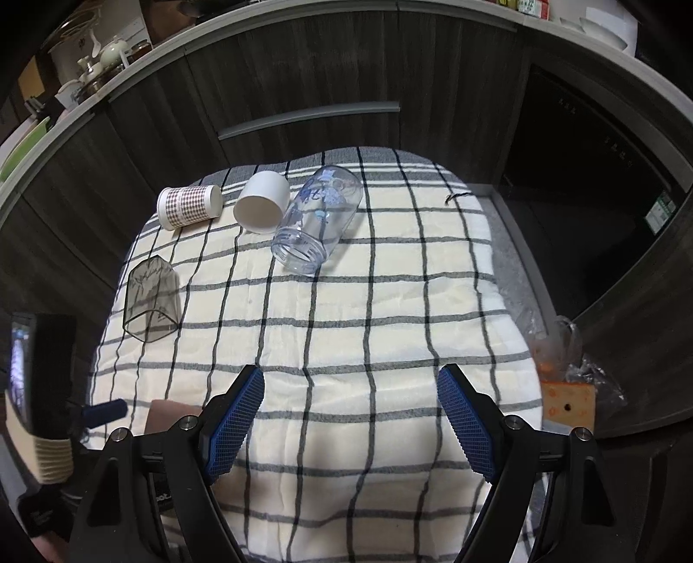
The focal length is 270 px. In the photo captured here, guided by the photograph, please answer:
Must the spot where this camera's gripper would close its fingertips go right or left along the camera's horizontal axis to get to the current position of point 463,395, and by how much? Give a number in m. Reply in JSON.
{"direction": "right", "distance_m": 0.041}

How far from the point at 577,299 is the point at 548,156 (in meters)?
0.409

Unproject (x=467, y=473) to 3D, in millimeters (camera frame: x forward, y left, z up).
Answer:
(181, -103, -154)

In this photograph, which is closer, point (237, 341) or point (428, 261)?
point (237, 341)

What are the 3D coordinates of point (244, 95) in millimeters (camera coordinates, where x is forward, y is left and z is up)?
(577, 314, 598)

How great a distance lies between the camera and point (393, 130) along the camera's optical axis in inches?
28.68

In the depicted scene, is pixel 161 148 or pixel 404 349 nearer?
pixel 404 349

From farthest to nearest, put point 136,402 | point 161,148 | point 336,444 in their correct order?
point 161,148
point 136,402
point 336,444

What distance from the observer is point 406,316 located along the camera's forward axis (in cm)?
26.4

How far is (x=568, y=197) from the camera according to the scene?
0.488m

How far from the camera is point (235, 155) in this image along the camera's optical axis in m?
0.762

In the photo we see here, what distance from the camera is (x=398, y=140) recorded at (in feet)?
2.499

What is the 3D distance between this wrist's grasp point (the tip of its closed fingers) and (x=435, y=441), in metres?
0.134

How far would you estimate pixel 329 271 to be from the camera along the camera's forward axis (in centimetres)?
30.0

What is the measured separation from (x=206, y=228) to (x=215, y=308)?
15.3 centimetres

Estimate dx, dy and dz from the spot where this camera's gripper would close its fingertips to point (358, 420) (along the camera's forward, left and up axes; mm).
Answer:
(89, -6, -72)

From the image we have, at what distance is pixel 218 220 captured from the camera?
0.365 metres

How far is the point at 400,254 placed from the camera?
30.1 centimetres

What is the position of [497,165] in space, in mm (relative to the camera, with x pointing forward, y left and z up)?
(814, -559, 504)

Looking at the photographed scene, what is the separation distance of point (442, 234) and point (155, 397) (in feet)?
1.322

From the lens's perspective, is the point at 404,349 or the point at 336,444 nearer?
the point at 336,444

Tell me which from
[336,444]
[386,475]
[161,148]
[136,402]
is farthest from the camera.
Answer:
[161,148]

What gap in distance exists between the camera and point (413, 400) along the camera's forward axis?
22.2 centimetres

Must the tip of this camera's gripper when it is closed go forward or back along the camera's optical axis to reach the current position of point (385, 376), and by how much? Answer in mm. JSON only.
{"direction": "forward", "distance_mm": 106}

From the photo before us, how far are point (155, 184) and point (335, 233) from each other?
39.33 inches

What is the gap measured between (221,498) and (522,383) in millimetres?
318

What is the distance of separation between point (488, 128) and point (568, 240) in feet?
1.526
